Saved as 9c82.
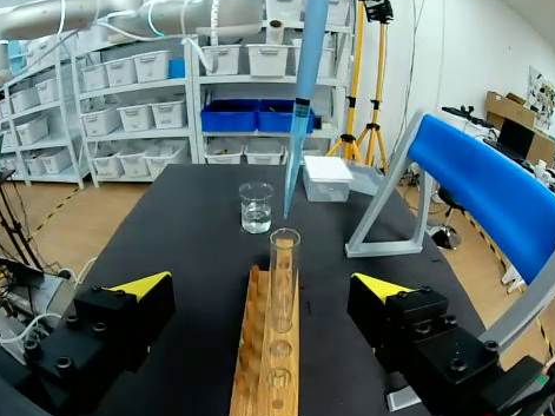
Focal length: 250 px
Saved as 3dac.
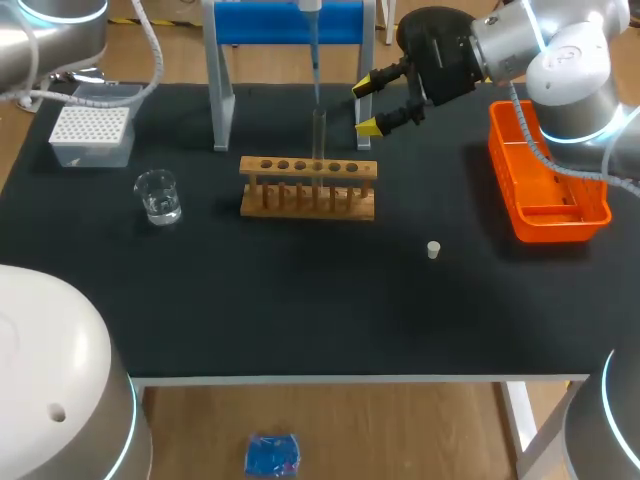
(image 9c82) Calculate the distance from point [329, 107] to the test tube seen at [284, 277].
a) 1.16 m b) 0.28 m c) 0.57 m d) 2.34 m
d
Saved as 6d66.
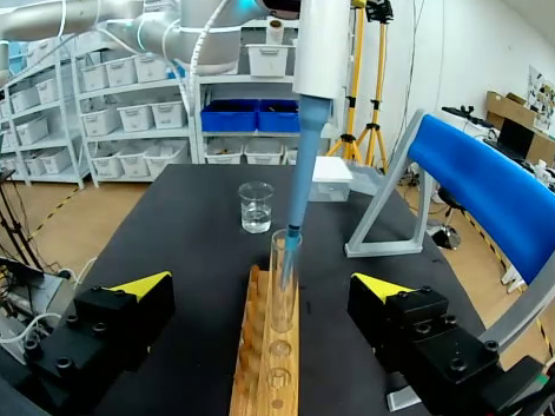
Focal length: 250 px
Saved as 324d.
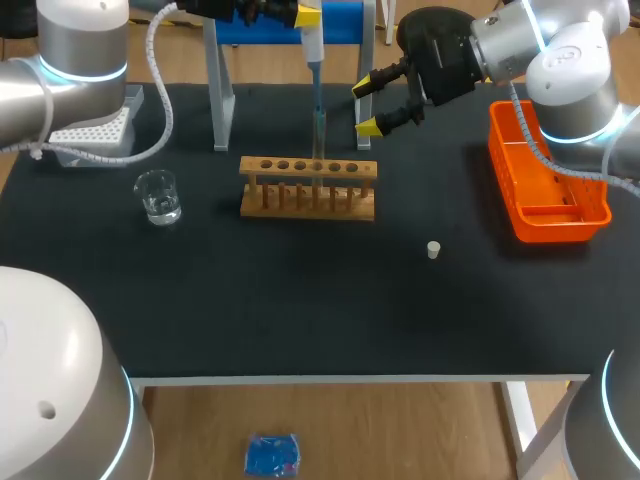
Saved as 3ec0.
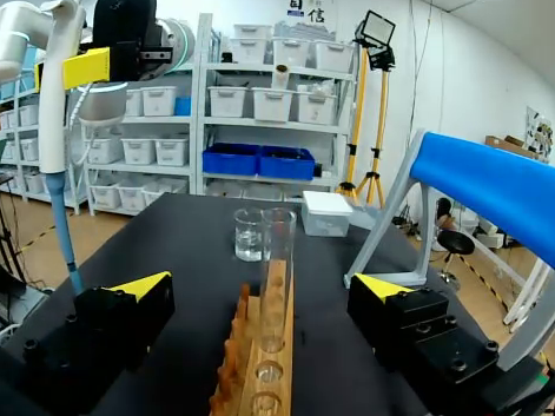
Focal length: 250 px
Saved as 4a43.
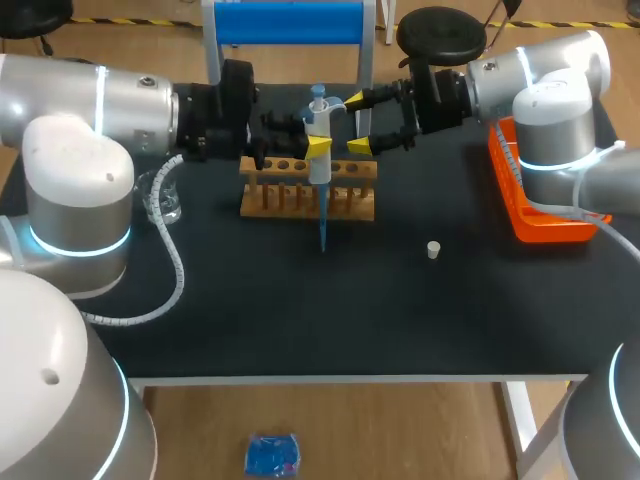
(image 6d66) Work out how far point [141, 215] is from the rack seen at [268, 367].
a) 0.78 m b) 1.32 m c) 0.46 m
c
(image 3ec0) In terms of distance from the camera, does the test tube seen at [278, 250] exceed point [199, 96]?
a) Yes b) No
b
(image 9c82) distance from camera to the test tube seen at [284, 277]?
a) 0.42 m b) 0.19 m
b
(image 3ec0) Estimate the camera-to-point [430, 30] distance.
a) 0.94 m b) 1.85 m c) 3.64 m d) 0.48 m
b
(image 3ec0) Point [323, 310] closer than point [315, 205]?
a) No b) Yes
b
